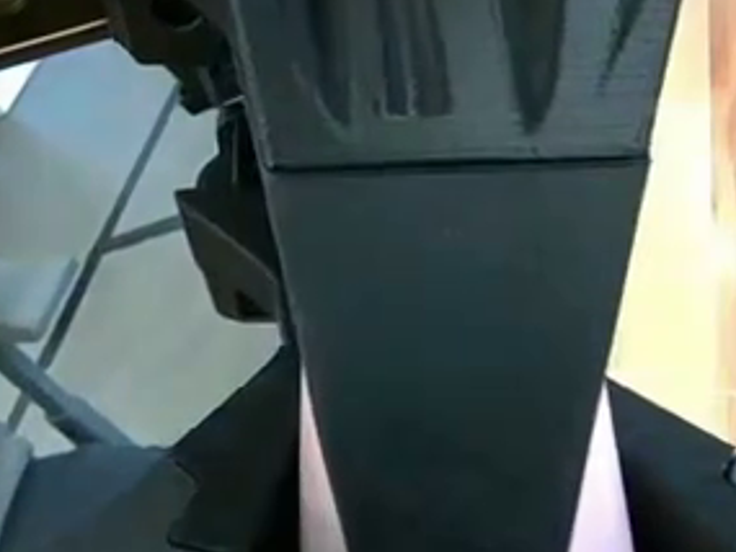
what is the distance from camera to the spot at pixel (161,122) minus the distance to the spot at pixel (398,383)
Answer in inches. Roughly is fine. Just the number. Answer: 115
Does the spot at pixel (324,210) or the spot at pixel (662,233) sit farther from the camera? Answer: spot at pixel (662,233)
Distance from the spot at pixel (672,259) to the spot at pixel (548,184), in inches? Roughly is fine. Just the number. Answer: 12
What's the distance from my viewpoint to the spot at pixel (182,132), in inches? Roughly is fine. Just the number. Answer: 111
